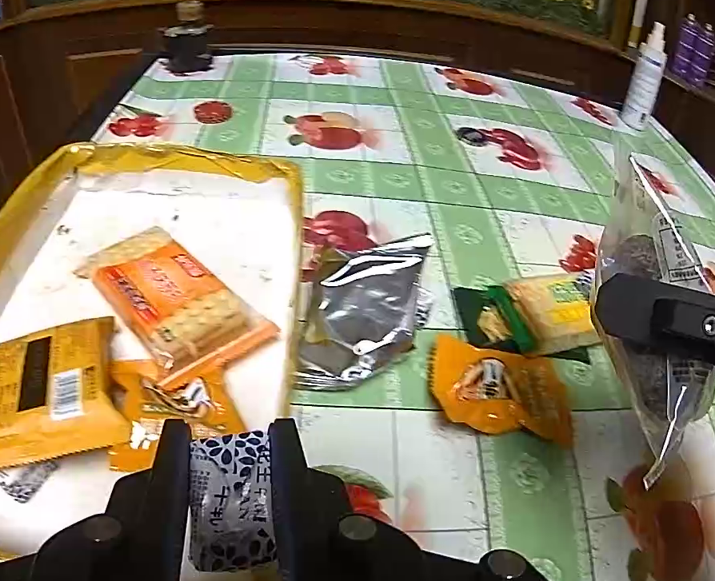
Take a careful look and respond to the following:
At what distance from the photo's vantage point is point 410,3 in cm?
115.9

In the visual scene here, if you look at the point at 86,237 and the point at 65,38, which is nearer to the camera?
the point at 86,237

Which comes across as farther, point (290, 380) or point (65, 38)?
point (65, 38)

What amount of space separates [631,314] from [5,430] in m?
0.238

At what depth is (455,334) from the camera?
30.3 centimetres

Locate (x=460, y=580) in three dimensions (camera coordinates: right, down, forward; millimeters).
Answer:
(21, 49, 74)

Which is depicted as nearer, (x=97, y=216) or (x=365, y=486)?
(x=365, y=486)

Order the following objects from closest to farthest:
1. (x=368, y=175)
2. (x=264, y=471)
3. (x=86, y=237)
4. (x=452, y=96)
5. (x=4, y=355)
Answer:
(x=264, y=471) → (x=4, y=355) → (x=86, y=237) → (x=368, y=175) → (x=452, y=96)

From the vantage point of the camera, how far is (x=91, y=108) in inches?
18.85

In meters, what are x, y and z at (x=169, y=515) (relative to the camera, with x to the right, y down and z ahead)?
(-0.033, 0.042, 0.079)

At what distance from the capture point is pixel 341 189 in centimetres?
40.1

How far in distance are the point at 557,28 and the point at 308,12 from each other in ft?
2.434

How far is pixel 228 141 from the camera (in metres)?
0.438

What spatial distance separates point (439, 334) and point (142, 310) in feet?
0.547

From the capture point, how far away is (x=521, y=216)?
0.410 meters

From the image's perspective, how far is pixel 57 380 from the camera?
0.190m

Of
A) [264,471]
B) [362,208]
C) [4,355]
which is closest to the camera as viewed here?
[264,471]

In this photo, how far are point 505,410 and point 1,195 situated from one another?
62.60 inches

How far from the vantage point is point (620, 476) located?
0.805 feet

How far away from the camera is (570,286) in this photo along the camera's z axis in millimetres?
308

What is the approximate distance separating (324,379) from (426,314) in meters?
0.087

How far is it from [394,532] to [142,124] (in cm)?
48.5

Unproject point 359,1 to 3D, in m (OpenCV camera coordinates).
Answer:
(0.049, -0.750, 1.137)
